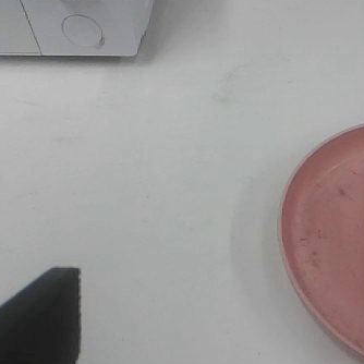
Say how far the tool tip is from the round pink plate at x=344, y=239. [inches]
Answer:
11.2 inches
